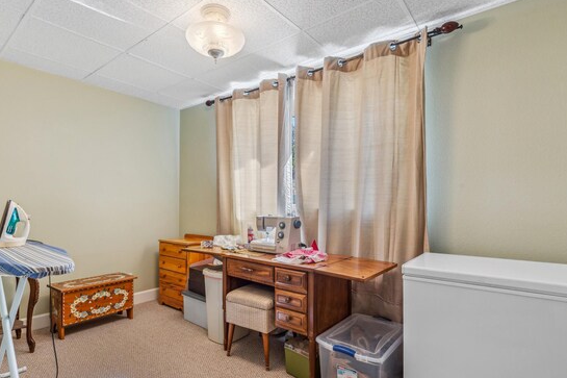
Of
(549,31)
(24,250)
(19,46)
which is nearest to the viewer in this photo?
(24,250)

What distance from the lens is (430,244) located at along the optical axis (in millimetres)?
2218

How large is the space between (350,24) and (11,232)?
2.64m

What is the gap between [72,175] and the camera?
121 inches

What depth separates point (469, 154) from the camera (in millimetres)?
2119

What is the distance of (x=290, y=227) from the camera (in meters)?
2.40

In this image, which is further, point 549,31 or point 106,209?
point 106,209

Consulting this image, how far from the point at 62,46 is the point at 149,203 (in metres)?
1.88

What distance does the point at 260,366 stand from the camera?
7.36 ft

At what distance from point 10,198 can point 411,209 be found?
3.41 m

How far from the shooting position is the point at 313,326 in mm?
1979

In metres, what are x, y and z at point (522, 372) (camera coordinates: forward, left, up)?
(1.36, -1.04, -0.80)

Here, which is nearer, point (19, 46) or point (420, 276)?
point (420, 276)

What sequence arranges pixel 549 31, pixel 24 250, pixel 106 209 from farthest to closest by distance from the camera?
pixel 106 209 → pixel 549 31 → pixel 24 250

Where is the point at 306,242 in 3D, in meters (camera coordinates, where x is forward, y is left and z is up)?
(2.68, -0.20, -0.47)

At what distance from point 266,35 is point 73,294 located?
279 cm

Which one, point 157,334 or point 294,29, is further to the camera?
point 157,334

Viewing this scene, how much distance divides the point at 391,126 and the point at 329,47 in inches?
33.2

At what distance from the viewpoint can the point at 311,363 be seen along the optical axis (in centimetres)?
197

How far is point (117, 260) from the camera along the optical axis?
11.1ft

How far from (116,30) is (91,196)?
1.81 metres

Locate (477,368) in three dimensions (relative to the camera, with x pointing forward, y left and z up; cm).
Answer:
(145, -90, -84)

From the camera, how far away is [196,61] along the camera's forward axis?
8.93ft
